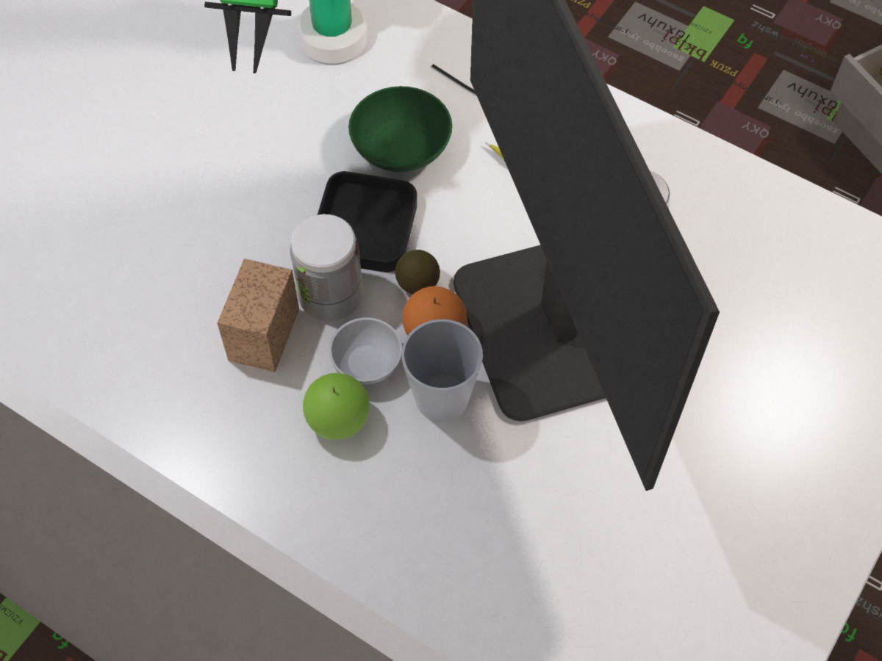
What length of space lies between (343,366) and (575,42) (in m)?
0.528

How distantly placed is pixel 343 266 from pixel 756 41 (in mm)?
1661

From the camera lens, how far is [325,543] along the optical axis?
54.57 inches

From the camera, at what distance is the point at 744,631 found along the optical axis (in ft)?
4.392

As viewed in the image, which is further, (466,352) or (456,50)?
(456,50)

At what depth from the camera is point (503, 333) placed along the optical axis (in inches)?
59.32

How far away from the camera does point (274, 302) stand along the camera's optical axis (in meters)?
1.434

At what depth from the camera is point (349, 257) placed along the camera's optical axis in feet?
4.711

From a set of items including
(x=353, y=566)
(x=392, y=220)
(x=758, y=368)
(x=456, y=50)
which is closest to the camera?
(x=353, y=566)

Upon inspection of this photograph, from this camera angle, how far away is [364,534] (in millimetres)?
1391

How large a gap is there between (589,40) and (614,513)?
1617mm

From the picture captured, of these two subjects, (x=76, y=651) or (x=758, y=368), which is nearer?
(x=758, y=368)

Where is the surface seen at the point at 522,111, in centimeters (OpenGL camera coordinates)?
(8.5, 23.1, -133.8)

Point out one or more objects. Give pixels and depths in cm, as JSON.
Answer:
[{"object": "ball", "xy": [417, 271], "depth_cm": 150.2}, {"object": "bowl", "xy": [366, 349], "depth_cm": 150.2}]

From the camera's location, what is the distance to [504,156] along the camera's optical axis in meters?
1.467

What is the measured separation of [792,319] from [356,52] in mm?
678

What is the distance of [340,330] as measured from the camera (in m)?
1.481

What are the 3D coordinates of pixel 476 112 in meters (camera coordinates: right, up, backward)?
(0.047, 0.290, -1.688)
